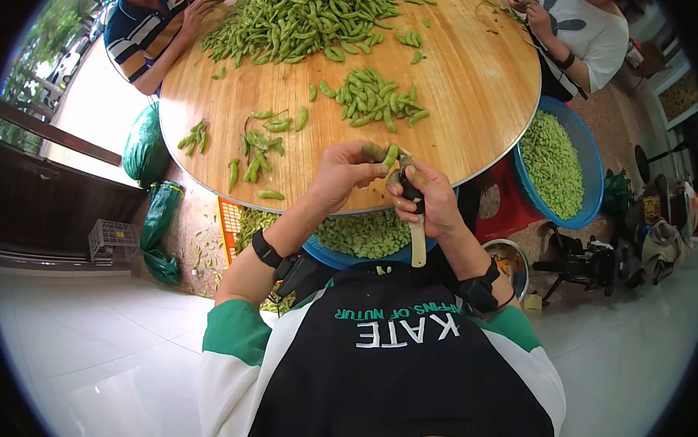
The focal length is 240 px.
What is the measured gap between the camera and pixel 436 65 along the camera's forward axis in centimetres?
41.3

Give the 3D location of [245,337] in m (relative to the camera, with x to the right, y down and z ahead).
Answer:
(-0.118, 0.137, 0.233)

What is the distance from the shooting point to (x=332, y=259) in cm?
52.6

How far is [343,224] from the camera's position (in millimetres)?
581

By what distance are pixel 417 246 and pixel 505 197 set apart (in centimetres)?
54.9

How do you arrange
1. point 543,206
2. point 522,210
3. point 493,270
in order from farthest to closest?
point 522,210, point 543,206, point 493,270

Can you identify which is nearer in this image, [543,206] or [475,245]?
[475,245]

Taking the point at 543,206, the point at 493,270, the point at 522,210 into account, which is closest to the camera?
the point at 493,270

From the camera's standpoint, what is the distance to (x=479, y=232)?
3.128 ft

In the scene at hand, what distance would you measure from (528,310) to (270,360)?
1.338 meters

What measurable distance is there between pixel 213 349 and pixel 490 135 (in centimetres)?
55.9

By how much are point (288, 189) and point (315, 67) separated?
0.904ft

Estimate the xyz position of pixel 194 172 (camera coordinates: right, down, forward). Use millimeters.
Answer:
(-338, -98, 441)

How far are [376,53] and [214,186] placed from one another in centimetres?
44.3

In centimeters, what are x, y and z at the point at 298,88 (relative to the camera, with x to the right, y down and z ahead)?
(-10.6, -26.7, 43.6)

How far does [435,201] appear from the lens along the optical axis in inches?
11.63

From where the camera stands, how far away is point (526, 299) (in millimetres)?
981

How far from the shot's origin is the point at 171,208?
1286mm

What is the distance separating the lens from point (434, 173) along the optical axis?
0.312 meters

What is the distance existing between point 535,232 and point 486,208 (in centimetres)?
37.5

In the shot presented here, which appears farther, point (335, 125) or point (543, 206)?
point (543, 206)

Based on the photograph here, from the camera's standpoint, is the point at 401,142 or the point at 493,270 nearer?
the point at 493,270

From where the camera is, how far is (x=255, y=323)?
277 millimetres
